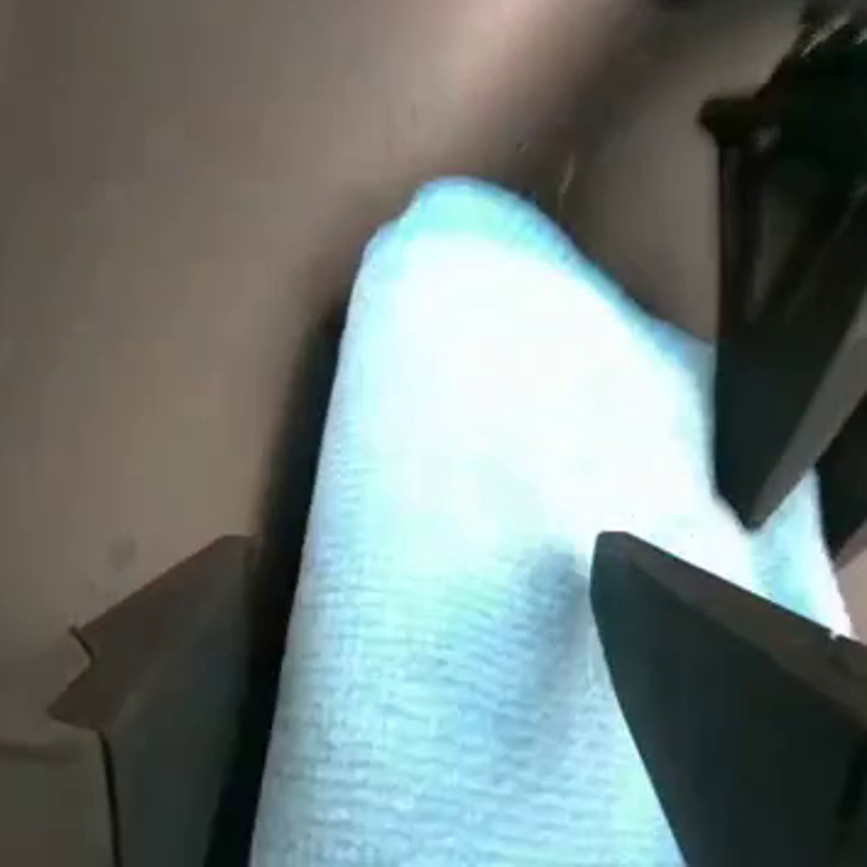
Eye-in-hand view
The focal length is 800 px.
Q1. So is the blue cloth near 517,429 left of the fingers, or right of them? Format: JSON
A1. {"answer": "right"}

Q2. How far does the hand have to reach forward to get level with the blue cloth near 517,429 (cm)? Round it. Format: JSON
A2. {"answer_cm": 2}

